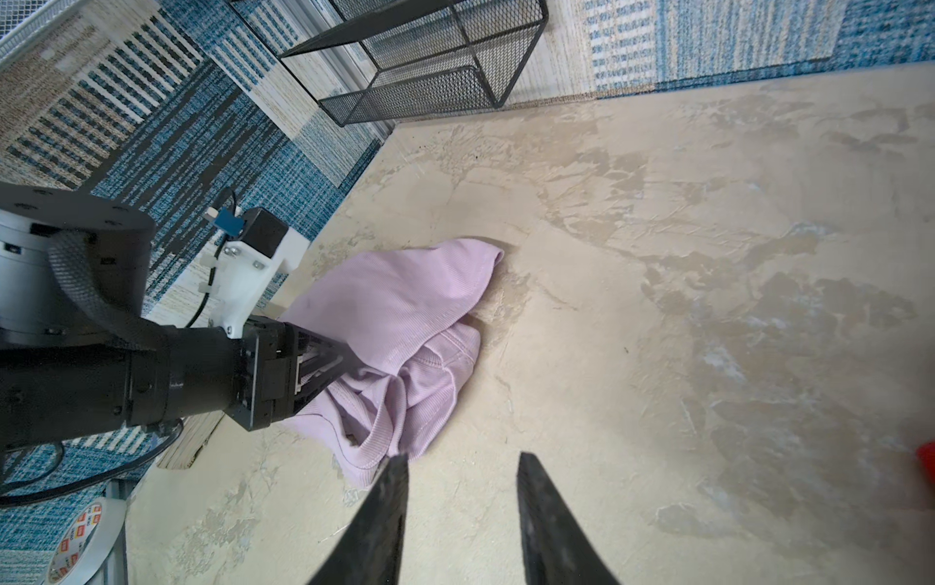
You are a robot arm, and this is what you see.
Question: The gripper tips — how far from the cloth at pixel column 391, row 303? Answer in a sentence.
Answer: The cloth is 24.5 centimeters away.

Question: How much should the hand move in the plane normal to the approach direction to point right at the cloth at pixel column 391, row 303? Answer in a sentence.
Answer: Move 6.7 centimeters left and 7.2 centimeters down.

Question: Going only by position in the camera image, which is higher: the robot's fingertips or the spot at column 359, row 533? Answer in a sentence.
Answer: In the camera image, the robot's fingertips appear higher than the spot at column 359, row 533.

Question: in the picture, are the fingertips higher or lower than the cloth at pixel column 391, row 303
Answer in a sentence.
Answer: The fingertips are lower in the picture.

